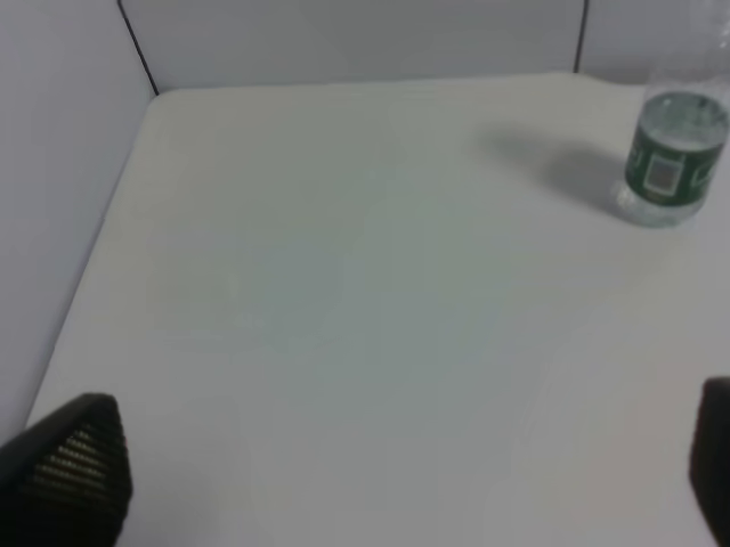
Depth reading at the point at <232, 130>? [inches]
23.9
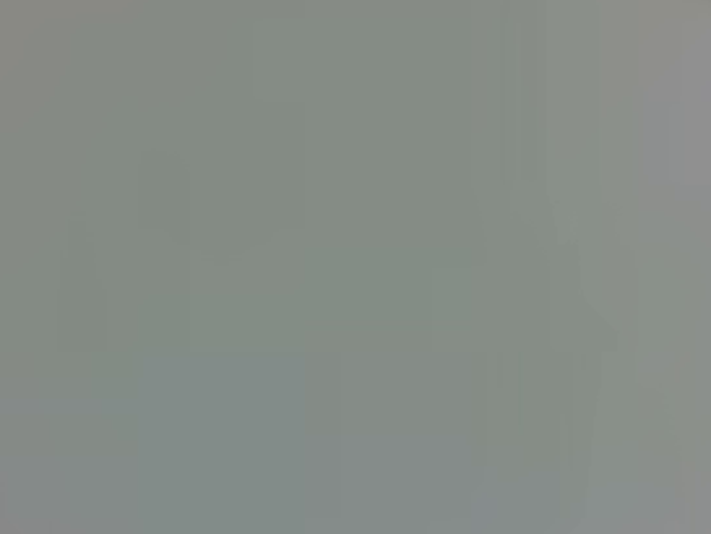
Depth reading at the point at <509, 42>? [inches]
17.8
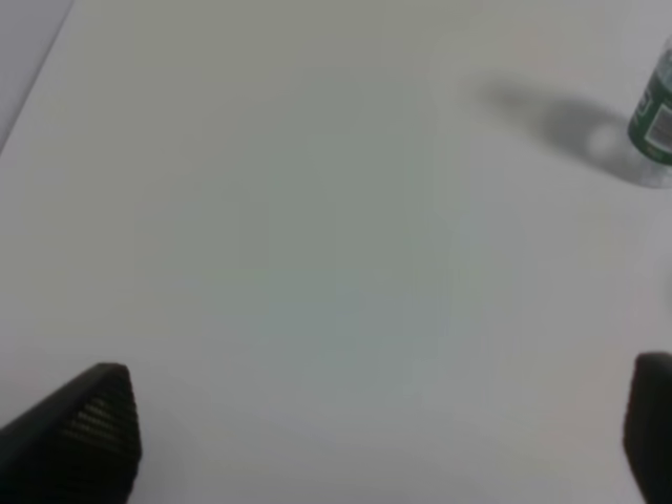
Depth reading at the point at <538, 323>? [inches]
13.9
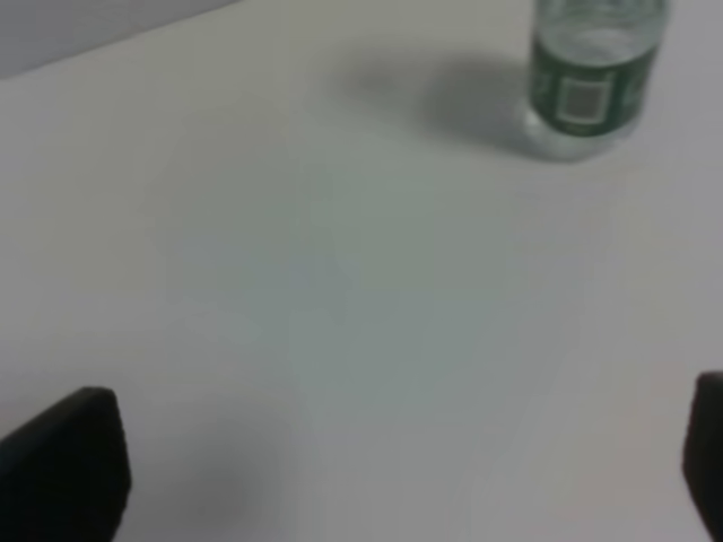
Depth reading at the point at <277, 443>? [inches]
11.4
